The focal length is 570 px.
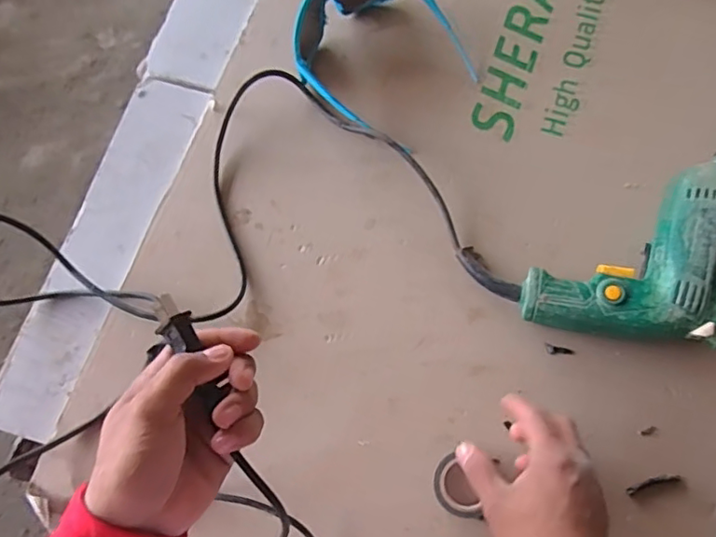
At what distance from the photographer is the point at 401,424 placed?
479 mm

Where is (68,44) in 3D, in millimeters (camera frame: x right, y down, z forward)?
(-780, -597, 1686)

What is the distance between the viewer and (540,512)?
35.1 centimetres

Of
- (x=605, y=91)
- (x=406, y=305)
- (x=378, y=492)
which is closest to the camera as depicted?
(x=378, y=492)

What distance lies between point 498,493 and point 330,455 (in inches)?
6.22

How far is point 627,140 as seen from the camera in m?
0.545

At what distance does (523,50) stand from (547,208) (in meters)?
0.170

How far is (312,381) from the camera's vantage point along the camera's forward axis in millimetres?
507

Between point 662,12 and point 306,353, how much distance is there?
0.488 metres

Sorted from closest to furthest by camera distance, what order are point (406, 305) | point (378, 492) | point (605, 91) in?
point (378, 492), point (406, 305), point (605, 91)

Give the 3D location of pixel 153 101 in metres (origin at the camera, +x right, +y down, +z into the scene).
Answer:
(-0.203, -0.164, 0.611)

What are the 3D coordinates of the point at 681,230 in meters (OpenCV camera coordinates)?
(0.266, -0.030, 0.462)

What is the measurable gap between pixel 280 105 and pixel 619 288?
35.6 cm

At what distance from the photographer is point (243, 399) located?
0.347 meters

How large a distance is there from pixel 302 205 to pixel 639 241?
307 mm

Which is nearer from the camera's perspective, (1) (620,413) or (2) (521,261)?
(1) (620,413)

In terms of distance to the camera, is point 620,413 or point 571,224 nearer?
point 620,413

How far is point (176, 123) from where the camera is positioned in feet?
1.967

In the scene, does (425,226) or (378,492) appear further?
(425,226)

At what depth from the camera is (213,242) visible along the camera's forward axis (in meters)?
0.548

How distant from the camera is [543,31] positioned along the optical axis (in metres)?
0.593

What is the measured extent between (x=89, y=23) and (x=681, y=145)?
5.458ft

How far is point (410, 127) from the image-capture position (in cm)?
56.2
